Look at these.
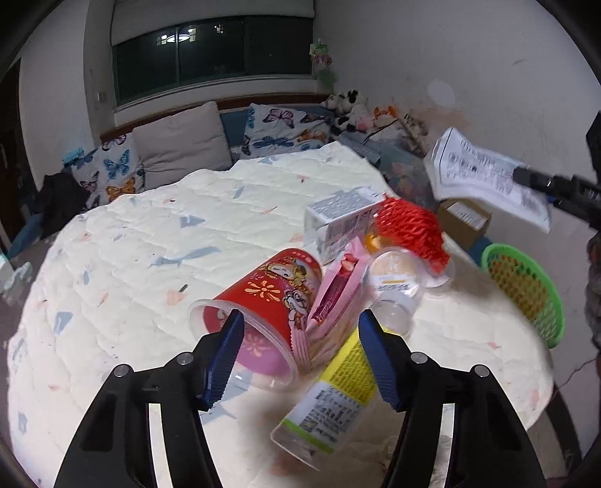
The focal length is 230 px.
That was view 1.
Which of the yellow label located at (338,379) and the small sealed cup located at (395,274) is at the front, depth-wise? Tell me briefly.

That's the yellow label.

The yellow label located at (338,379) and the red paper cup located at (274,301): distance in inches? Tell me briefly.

2.7 inches or so.

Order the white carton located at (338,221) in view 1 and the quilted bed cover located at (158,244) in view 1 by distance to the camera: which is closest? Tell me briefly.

The white carton is closer.

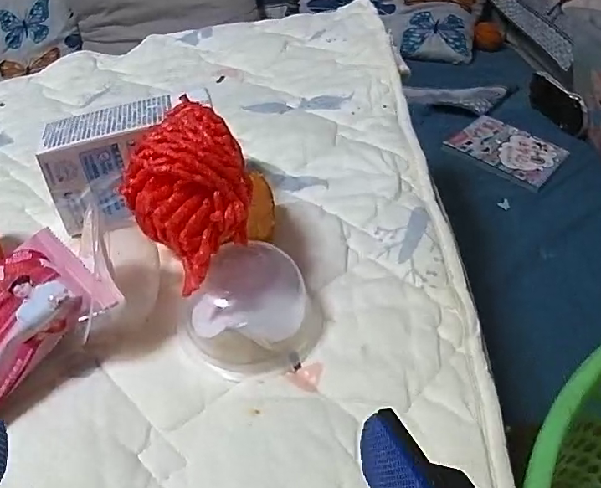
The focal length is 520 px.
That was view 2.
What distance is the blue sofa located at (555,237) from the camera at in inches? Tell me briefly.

Its depth is about 29.1 inches.

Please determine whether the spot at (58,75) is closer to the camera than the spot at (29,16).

yes

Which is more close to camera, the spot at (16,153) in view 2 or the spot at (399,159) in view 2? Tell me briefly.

The spot at (399,159) in view 2 is closer to the camera.

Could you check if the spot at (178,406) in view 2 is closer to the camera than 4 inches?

no

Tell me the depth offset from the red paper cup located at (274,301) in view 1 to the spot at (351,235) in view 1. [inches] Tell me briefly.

Roughly 5.0 inches farther from the camera.

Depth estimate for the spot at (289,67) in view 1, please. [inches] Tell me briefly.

The depth is 71.4 inches.

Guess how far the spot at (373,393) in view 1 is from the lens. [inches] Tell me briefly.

The camera is 4.9 inches from the spot at (373,393) in view 1.

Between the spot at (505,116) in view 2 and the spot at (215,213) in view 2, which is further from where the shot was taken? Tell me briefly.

The spot at (505,116) in view 2, I'd say.

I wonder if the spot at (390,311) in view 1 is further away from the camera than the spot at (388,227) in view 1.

no

